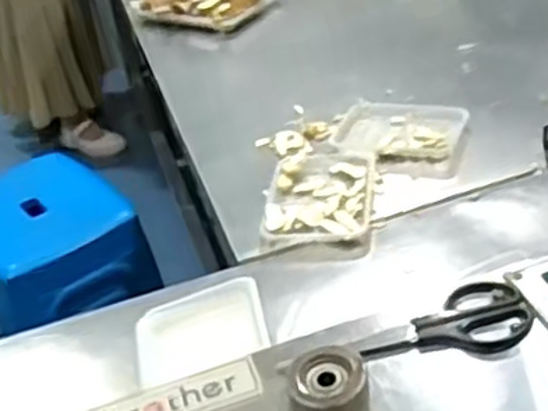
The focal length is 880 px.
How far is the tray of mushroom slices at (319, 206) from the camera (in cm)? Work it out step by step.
Endpoints: (265, 199), (375, 199)
Real span ~ 14.5 cm
Span in pixels = 375 - 265 = 110 px
Depth = focal length * real span / span in pixels = 880 * 14.5 / 110 = 116.0 cm
